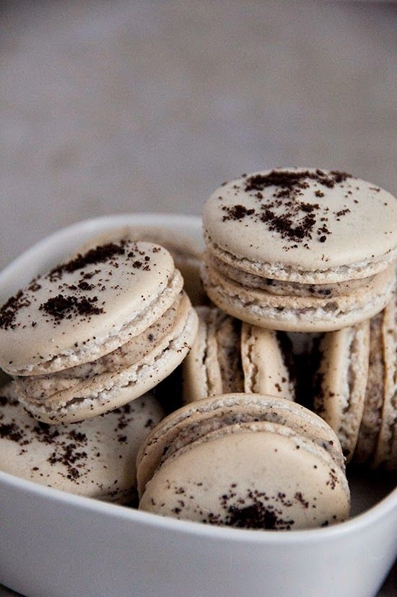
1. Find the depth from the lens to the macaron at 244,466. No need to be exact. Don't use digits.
twenty-three centimetres
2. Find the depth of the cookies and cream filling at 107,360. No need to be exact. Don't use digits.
twenty-five centimetres
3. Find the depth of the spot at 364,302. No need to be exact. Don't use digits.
twenty-six centimetres
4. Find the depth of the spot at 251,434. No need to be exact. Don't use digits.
twenty-three centimetres
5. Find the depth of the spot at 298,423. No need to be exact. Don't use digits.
twenty-four centimetres
